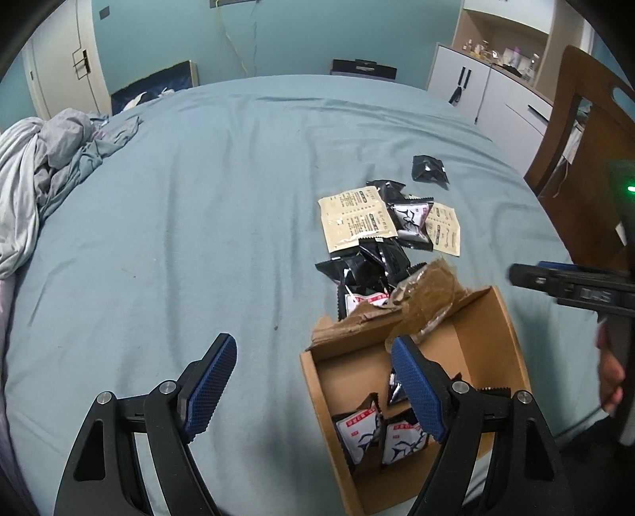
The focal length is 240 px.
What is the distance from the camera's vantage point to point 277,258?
0.266 meters

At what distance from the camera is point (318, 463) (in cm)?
16.7

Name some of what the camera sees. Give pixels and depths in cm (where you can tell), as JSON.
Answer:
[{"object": "open cardboard box", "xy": [512, 357], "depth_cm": 15.3}, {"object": "wooden chair", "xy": [587, 151]}]

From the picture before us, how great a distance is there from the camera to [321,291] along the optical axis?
250 millimetres

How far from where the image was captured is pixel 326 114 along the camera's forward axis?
0.456 m

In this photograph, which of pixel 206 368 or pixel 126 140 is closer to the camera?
pixel 206 368

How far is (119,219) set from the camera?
28.7 centimetres

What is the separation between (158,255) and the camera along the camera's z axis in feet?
0.845

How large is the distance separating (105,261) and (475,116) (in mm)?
1680

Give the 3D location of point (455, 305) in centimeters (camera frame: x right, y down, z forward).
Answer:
(12.5, 3.0, 19.2)

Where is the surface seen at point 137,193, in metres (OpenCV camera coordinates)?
(-0.298, -0.132, 0.317)

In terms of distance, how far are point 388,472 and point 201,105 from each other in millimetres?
809

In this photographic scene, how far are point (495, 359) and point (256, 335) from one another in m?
0.231

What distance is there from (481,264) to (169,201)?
0.450 meters

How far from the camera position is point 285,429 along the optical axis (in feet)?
0.596

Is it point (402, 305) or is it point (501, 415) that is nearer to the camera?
point (501, 415)

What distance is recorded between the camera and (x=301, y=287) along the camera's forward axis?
251mm

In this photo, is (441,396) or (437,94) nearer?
(441,396)
